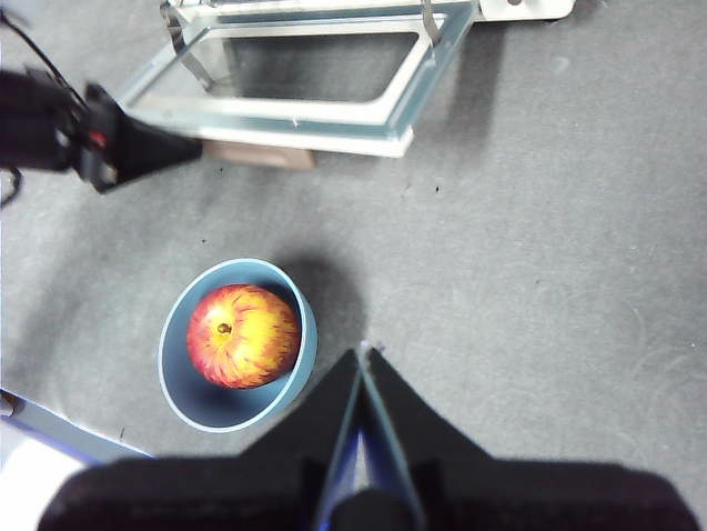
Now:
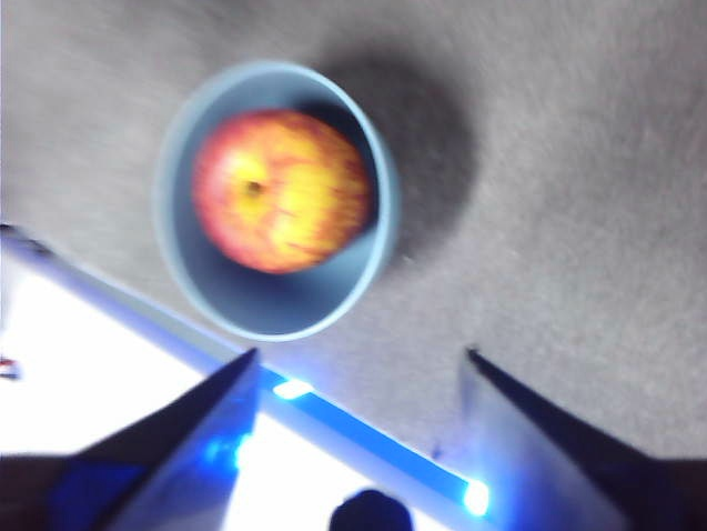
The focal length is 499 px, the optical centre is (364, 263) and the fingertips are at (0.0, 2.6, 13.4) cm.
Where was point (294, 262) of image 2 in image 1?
[247, 374]
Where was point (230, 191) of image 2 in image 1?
[209, 330]
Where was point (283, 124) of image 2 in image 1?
[245, 290]
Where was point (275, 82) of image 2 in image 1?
[242, 269]
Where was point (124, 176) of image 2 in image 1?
[125, 348]
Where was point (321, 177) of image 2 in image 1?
[267, 318]
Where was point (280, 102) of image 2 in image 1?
[244, 281]
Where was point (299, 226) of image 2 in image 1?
[252, 346]
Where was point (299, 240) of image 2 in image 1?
[251, 356]
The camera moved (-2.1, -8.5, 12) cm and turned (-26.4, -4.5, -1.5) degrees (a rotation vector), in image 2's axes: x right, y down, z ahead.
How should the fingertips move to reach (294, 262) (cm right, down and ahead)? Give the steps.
In image 1: (247, 374)
Lens distortion: small
Without the rotation = (247, 374) rotated by (26.4, 4.5, 1.5) degrees = (288, 137)
Shift in y = 137 - 262 = -125 px
Pixels from centre = 137 - 263 = -126 px
Depth = (focal length × move down - pixels from centre × move ahead) / shift = (499 × (-8.5) - (-126) × 12) / (-125) = (-4241.5 - (-1512)) / (-125) = -2729.5 / (-125) = 21.8 cm
Right of the camera = (x - centre x) × depth / focal length = (294 - 364) × 21.8 / 499 = -3.1 cm
Down from the camera = (y - centre y) × depth / focal length = (262 - 263) × 21.8 / 499 = 0.0 cm
Offset = (right, down, depth) - fingertips = (-3.1, 0.0, 21.8) - (0.0, 2.6, 13.4) = (-3.1, -2.6, 8.4) cm
Between the fingers? no
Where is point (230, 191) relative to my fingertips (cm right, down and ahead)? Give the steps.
In image 1: (209, 330)
Lens distortion: small
Without the rotation = (209, 330) rotated by (26.4, 4.5, 1.5) degrees = (247, 91)
Shift in y = 91 - 191 = -100 px
Pixels from centre = 91 - 263 = -172 px
Depth = (focal length × move down - pixels from centre × move ahead) / shift = (499 × (-8.5) - (-172) × 12) / (-100) = (-4241.5 - (-2064)) / (-100) = -2177.5 / (-100) = 21.8 cm
Right of the camera = (x - centre x) × depth / focal length = (230 - 364) × 21.8 / 499 = -5.9 cm
Down from the camera = (y - centre y) × depth / focal length = (191 - 263) × 21.8 / 499 = -3.1 cm
Offset = (right, down, depth) - fingertips = (-5.9, -3.1, 21.8) - (0.0, 2.6, 13.4) = (-5.9, -5.7, 8.4) cm
Between the fingers? no
